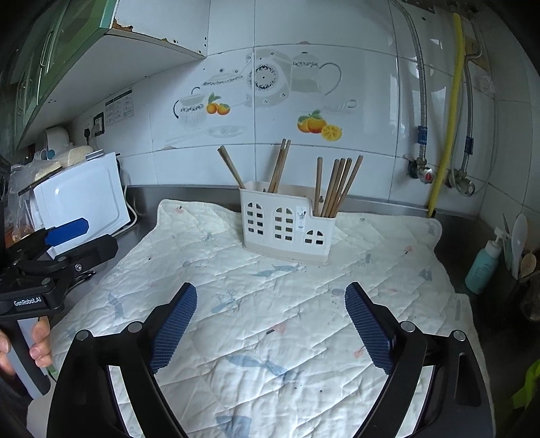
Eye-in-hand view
Q1. What does the white perforated plastic utensil holder at (280, 225) measure across?
[A] 132 millimeters
[B] 94 millimeters
[C] 186 millimeters
A1. [C]

Q2. how far away is the chopstick at (317, 184) from the camera in this shot
[A] 1046 millimeters
[B] 564 millimeters
[C] 304 millimeters
A2. [C]

Q3. How far away does the white perforated plastic utensil holder at (280, 225) sit from the point where this was shot?
[A] 844 millimeters
[B] 403 millimeters
[C] 193 millimeters
[D] 1767 millimeters
A3. [B]

Q4. What is the distance between the camera and the yellow hose at (435, 190)?
[A] 731 millimeters
[B] 377 millimeters
A4. [B]

